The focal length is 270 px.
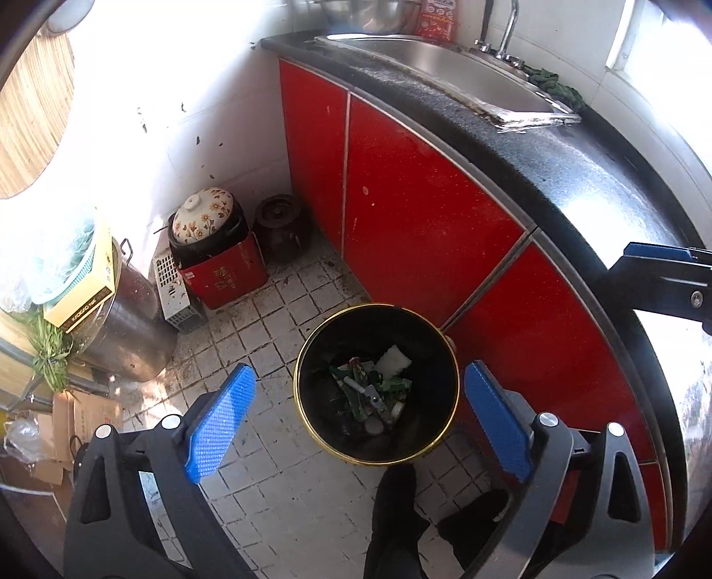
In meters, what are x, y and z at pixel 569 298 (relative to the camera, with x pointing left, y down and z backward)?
(-0.241, 0.011, -0.243)

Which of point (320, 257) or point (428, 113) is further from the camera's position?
point (320, 257)

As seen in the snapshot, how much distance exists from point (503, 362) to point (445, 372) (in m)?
0.108

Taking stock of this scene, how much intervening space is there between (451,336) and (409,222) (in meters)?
0.244

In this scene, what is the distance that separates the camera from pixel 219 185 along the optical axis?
0.822m

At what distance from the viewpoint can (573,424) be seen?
0.966 ft

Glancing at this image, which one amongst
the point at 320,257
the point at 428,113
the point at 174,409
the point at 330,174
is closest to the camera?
the point at 428,113

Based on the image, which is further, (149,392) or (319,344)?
(149,392)

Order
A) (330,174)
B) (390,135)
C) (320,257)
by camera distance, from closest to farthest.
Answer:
(390,135) → (330,174) → (320,257)

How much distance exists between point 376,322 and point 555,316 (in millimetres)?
287

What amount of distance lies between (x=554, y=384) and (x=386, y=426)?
356 mm

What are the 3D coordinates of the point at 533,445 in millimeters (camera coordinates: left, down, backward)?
(-52, 46, -58)

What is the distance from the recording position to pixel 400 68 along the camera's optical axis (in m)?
0.308

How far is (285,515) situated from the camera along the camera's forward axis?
2.018 feet

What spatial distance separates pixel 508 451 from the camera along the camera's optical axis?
65 mm

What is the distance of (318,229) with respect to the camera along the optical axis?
3.674 feet

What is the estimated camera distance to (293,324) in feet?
3.053

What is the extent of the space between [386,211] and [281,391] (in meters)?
0.641

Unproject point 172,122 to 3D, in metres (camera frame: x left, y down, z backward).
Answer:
(0.527, -0.474, -0.540)

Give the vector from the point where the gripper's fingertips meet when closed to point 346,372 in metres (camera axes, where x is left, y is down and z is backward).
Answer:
(0.021, 0.138, -0.420)

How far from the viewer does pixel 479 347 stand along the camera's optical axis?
457mm

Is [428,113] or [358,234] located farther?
[358,234]

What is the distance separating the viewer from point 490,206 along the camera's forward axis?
0.297m

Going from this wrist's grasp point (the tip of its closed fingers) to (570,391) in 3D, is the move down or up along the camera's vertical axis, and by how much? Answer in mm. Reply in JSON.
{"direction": "down", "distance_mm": 112}

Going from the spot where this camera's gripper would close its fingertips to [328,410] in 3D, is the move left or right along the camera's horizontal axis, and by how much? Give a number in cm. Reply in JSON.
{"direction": "left", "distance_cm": 5.9}

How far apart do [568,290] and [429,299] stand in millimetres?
316

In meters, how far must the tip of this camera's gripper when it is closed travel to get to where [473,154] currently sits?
0.234
